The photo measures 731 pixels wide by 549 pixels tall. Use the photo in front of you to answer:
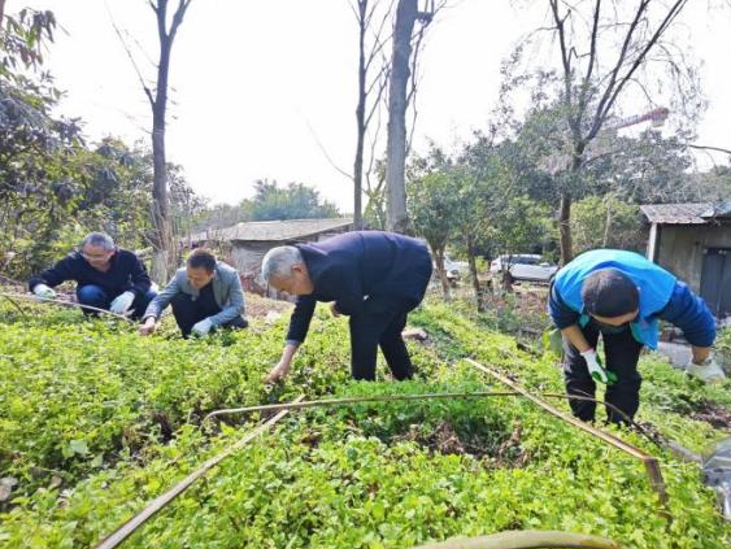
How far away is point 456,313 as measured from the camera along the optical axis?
944 cm

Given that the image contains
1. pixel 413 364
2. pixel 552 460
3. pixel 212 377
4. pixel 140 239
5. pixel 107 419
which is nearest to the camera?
pixel 552 460

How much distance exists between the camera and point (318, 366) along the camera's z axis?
10.1 feet

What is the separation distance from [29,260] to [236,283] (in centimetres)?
500

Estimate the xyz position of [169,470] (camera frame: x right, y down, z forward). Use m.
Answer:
(-0.72, 0.72, 1.56)

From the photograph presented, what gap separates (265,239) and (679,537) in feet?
69.9

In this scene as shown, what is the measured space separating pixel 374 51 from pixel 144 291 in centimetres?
960

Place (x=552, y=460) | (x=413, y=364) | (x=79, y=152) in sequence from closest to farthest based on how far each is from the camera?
(x=552, y=460) < (x=413, y=364) < (x=79, y=152)

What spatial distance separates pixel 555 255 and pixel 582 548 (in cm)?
1845

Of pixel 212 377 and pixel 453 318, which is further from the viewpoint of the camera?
pixel 453 318

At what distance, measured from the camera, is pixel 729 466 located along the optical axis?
199cm

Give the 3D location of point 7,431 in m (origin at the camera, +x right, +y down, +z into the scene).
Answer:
(-1.55, 0.68, 1.87)

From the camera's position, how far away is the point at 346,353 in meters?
3.58

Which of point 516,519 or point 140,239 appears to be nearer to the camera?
point 516,519

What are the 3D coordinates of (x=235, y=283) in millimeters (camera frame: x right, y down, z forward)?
(-1288, 91, 4222)

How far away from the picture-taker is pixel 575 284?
2.46 metres

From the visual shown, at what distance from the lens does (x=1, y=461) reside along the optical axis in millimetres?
1815

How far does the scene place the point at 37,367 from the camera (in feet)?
7.91

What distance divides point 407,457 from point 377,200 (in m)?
11.7

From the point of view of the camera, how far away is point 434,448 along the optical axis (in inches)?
84.4

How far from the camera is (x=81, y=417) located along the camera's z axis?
203cm

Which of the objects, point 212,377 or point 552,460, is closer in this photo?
point 552,460

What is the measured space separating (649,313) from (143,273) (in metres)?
4.84
